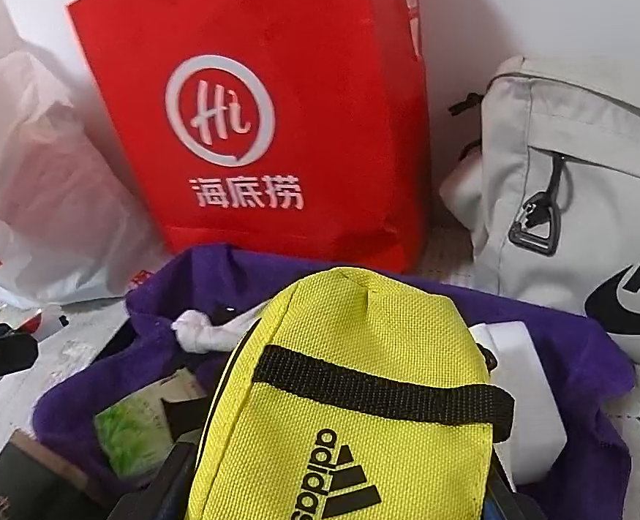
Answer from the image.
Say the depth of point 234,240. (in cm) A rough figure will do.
37
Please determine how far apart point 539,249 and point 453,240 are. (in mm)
137
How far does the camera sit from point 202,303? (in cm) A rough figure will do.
37
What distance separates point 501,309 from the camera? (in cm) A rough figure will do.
28
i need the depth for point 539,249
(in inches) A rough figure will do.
10
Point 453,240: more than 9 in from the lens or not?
Yep
